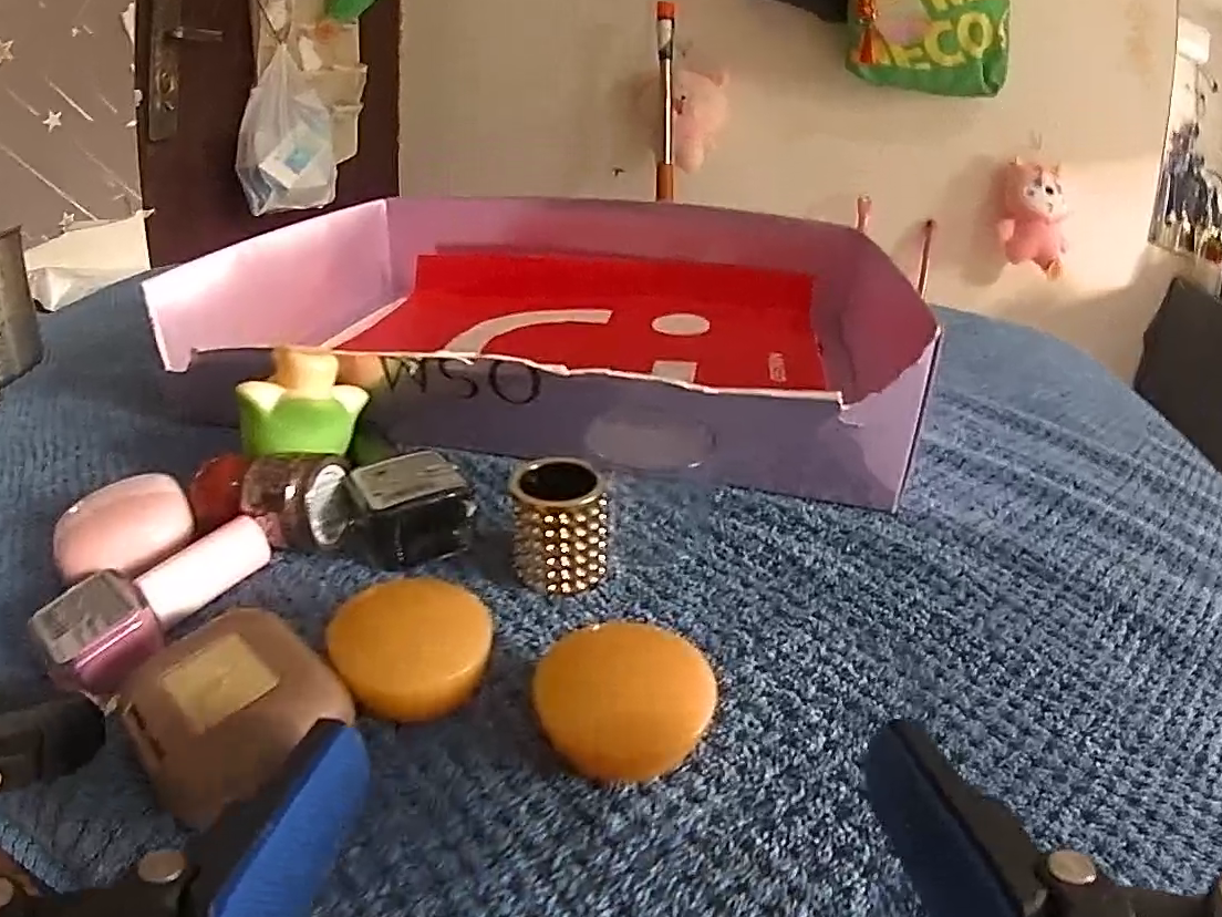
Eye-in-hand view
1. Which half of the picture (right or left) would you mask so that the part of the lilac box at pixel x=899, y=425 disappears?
right
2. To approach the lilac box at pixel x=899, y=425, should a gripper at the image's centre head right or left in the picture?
right
